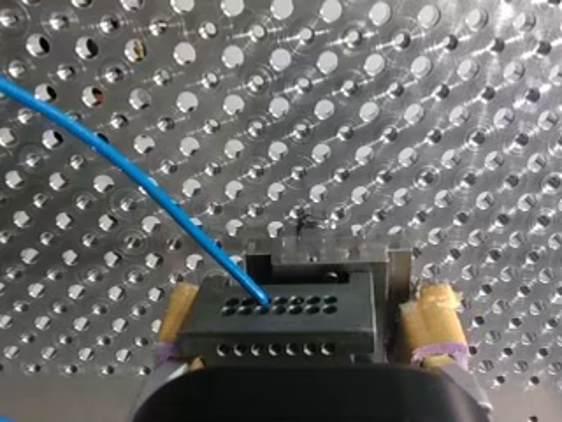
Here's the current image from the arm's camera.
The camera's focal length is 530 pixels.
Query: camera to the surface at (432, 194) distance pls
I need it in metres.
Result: 0.261 m
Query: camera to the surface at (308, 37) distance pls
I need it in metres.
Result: 0.233 m
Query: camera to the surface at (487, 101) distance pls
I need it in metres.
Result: 0.241 m
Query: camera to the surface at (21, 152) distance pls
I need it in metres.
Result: 0.255 m
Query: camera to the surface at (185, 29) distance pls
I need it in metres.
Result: 0.233 m
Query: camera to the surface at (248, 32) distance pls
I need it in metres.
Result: 0.233 m
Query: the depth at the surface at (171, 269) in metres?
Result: 0.279 m
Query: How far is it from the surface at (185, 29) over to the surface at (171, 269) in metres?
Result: 0.120 m
